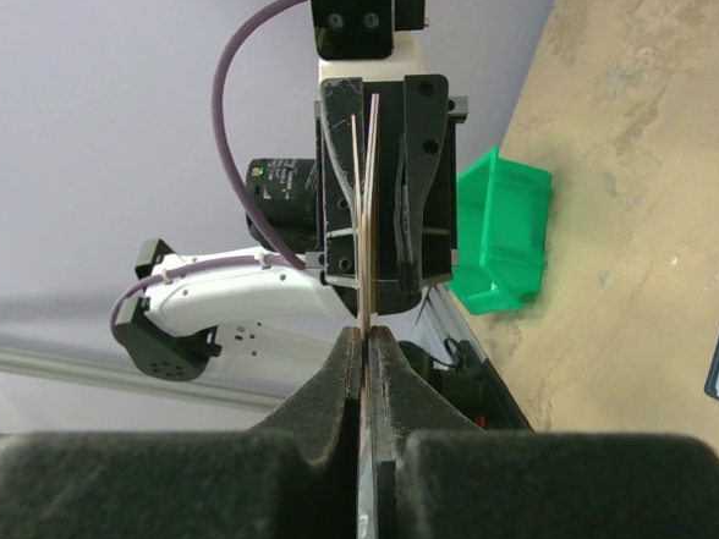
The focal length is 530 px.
How far off is the spot at pixel [351, 372] from whoever took this picture? Report lengths in m.
0.104 m.
Depth order question: does the spot at pixel [81, 103] come after the spot at pixel [593, 246] going away from the camera?
Yes.
Would you say the spot at pixel [154, 54] lies more than 1 m from where the camera is?
No.
Does the gap between the lens and the spot at pixel [292, 170] exceed 0.2 m?
Yes.
Out of the spot at pixel [334, 380] and the spot at pixel [495, 26], which one is the farther away?
The spot at pixel [495, 26].
Could you work out the distance between the spot at pixel [593, 246] and the spot at pixel [154, 54]? Report lengths in m.
0.622 m.
